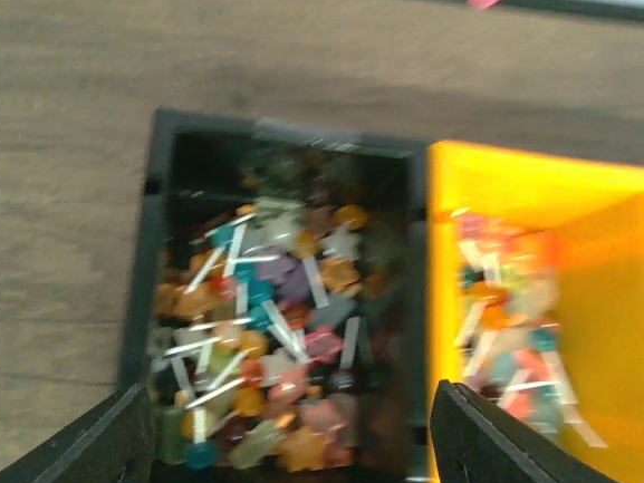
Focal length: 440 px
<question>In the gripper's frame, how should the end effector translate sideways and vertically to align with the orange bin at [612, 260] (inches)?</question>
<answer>Right 6.5 inches, down 1.0 inches.</answer>
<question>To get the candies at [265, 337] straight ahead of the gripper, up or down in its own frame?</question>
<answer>Down.</answer>
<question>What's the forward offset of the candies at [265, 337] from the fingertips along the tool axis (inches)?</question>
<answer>4.8 inches.</answer>
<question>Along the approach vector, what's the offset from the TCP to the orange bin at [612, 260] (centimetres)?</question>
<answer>12.9 centimetres.</answer>
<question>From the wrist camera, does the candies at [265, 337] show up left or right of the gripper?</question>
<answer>Left.</answer>
